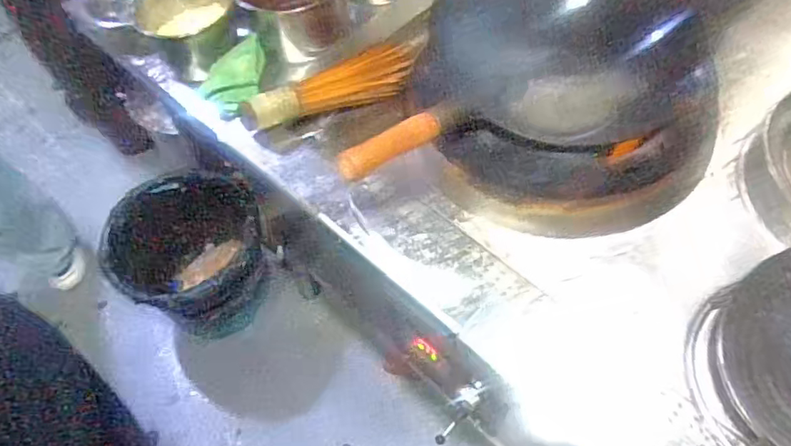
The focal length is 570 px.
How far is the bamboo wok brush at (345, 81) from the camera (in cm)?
88.1
